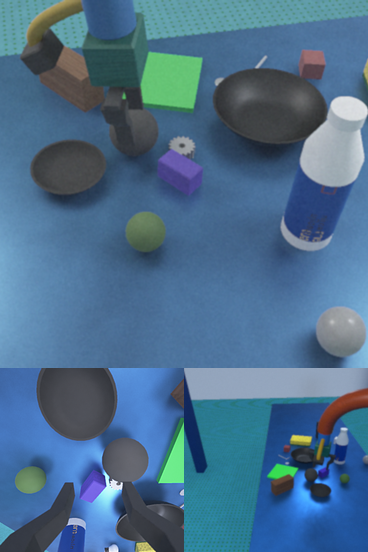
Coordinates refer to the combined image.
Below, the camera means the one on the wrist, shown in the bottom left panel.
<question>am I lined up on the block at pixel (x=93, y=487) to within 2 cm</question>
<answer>No.</answer>
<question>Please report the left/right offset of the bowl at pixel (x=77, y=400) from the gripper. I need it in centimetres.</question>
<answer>2.4 cm left.</answer>
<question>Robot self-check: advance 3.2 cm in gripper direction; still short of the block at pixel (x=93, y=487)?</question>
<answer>Yes.</answer>
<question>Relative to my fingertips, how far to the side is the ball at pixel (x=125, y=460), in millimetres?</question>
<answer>28 mm right.</answer>
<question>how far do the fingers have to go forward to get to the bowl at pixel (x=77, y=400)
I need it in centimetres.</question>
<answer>5.9 cm.</answer>
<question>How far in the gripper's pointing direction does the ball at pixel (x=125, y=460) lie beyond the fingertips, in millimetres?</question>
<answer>18 mm.</answer>
